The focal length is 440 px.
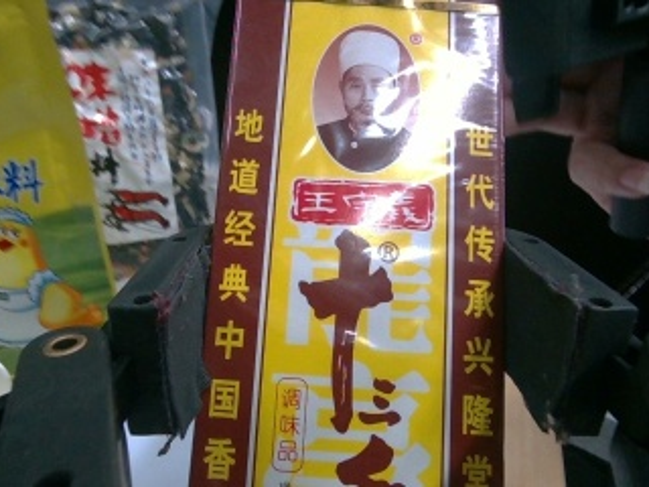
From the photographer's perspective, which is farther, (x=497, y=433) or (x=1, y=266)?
(x=1, y=266)

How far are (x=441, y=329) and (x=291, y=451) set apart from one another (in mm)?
38

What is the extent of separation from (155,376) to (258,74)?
0.199ft

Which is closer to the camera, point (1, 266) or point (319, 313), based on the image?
point (319, 313)

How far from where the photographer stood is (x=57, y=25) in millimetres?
246

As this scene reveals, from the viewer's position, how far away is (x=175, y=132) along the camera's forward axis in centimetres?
28.4

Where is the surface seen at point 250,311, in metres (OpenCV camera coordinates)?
(-0.014, 0.013, 0.084)

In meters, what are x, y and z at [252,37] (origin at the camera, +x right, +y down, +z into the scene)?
(-0.015, -0.042, 0.089)

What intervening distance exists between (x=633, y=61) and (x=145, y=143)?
257 mm

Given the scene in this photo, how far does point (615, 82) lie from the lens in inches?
7.30

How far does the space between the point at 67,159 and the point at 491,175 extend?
0.611 feet

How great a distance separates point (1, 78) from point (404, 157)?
185 millimetres

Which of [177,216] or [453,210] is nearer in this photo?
[453,210]

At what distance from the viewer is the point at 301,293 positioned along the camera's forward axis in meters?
0.082

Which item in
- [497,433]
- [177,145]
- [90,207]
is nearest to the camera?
[497,433]

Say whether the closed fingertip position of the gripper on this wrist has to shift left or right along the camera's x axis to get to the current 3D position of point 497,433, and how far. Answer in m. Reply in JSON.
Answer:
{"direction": "right", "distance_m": 0.026}

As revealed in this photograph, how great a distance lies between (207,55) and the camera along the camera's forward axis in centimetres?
28.2

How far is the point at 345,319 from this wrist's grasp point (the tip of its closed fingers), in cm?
3.2

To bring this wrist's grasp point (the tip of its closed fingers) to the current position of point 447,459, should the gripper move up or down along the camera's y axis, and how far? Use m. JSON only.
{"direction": "down", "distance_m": 0.032}

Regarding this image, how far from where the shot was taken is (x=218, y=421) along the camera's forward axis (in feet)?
0.280

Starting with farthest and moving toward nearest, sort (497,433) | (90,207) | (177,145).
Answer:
(177,145)
(90,207)
(497,433)

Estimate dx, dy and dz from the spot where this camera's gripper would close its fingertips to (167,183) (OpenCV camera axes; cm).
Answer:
(-11.1, -4.8, 17.7)

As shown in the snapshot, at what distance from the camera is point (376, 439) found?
8.6 cm

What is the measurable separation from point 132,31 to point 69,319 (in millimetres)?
173

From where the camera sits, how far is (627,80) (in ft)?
0.577

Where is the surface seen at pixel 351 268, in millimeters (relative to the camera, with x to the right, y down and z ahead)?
(5, 5, 82)

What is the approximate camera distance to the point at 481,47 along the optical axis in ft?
0.310
